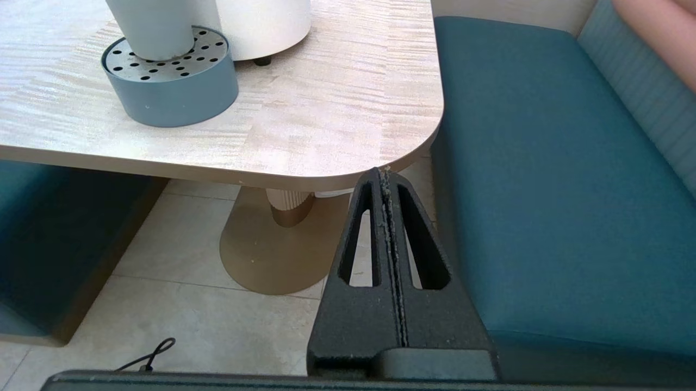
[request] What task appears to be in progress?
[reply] Unclear; the gripper holds nothing visible near a table.
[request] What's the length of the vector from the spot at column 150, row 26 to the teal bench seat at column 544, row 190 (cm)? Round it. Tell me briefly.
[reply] approx 74 centimetres
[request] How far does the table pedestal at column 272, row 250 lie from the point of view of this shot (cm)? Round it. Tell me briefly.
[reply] Estimated at 111 centimetres.
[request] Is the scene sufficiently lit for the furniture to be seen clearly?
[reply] Yes, the scene is brightly lit and the furniture is clearly visible.
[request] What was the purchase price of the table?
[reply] The photo cannot show this.
